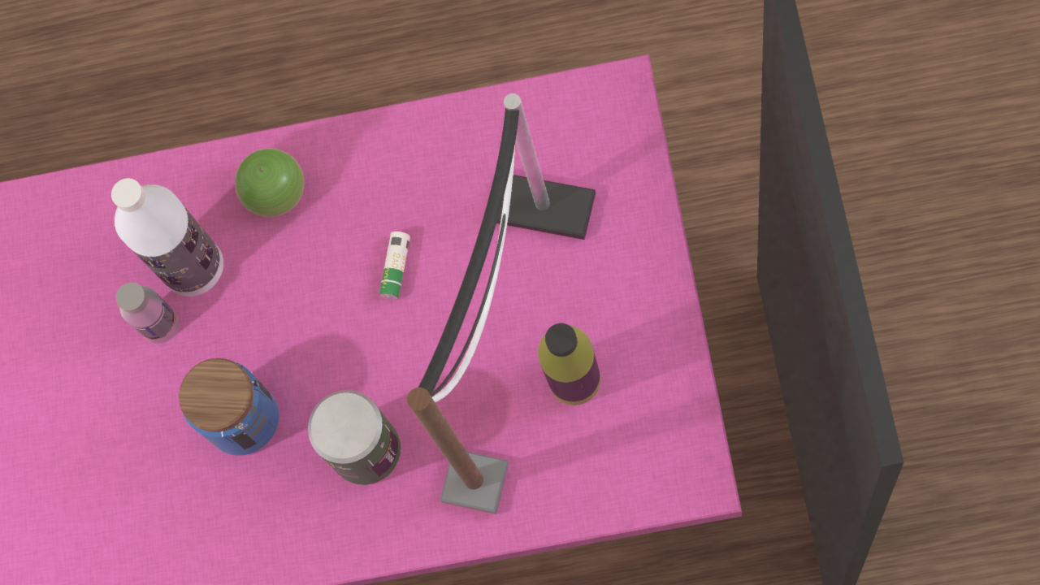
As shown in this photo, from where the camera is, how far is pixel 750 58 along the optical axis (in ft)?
9.50

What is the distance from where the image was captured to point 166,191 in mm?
1791

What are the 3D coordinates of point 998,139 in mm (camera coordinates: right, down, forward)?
(751, -240, 2803)

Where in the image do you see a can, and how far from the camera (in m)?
[354, 437], 1.742 m

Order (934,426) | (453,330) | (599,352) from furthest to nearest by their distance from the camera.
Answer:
(934,426), (599,352), (453,330)

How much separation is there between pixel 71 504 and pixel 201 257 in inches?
11.52

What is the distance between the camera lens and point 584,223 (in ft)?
6.18

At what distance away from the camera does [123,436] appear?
74.29 inches

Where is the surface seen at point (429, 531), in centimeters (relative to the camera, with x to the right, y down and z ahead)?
(-9.2, 24.3, 181.7)

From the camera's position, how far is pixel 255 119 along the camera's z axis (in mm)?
2966

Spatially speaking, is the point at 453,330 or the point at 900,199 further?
the point at 900,199

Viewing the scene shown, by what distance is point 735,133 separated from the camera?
2.86 metres

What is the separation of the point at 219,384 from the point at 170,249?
0.15m

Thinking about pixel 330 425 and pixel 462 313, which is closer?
pixel 462 313

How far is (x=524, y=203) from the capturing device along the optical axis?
1899 mm

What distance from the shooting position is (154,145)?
9.752 feet

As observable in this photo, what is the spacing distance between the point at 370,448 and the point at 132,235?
31.9cm

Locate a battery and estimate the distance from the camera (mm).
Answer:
[394, 265], 1888 mm

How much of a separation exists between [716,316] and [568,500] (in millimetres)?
1007
